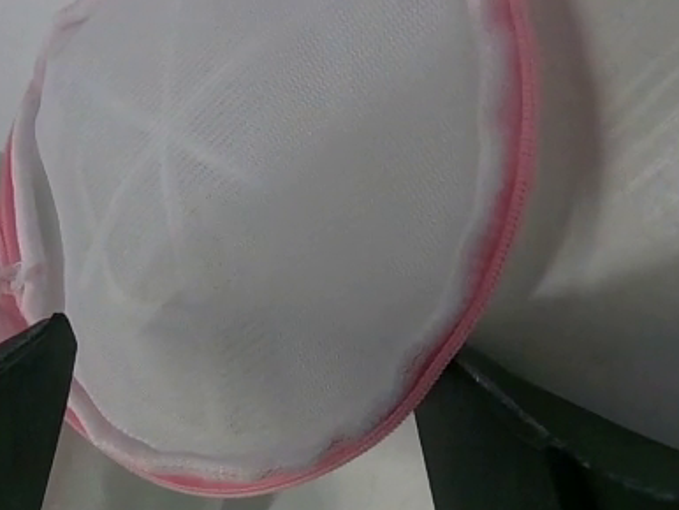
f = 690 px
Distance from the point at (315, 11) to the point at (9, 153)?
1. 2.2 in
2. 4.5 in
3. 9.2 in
2
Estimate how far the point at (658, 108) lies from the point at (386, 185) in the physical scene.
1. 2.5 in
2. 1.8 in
2
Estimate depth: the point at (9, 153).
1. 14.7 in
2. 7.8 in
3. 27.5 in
2
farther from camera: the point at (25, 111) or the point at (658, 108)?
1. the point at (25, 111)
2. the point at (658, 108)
1
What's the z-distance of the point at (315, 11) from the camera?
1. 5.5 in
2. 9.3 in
1
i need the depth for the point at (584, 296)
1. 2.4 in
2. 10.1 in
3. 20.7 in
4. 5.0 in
4
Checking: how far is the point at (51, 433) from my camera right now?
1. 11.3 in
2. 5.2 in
2
